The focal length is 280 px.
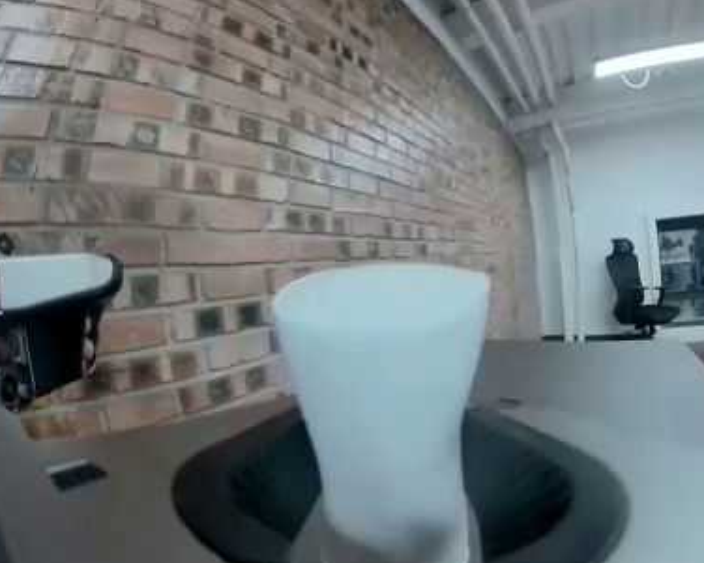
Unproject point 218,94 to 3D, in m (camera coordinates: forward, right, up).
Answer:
(0.464, -0.270, 0.350)

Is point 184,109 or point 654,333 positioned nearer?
point 184,109

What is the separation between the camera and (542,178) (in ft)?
8.870

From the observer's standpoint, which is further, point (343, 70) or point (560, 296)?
point (560, 296)

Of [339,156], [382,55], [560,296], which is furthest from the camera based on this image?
[560,296]

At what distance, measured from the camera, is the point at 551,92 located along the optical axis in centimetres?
177.5

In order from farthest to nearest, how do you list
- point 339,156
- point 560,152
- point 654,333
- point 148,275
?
point 560,152 → point 654,333 → point 339,156 → point 148,275

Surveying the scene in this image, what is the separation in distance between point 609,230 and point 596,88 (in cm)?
151.4

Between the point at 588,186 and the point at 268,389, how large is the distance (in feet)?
11.326

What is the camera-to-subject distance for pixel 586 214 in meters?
2.360

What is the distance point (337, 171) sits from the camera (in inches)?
27.18

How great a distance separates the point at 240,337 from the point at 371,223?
45.5 cm

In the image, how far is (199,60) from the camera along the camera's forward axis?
1.401 feet

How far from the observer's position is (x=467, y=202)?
130.8cm

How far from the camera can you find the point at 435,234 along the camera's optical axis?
3.441 ft

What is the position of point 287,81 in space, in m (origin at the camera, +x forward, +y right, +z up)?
(0.573, -0.166, 0.462)

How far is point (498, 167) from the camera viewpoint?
1.870 metres

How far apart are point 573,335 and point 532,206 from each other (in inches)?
61.67

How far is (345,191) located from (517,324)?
192.1 cm

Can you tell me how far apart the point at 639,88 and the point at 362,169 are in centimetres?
294.0

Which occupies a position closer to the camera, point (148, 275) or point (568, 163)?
point (148, 275)

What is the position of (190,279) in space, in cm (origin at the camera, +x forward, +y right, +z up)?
(45.3, -27.0, -0.1)

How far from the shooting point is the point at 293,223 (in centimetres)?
59.8
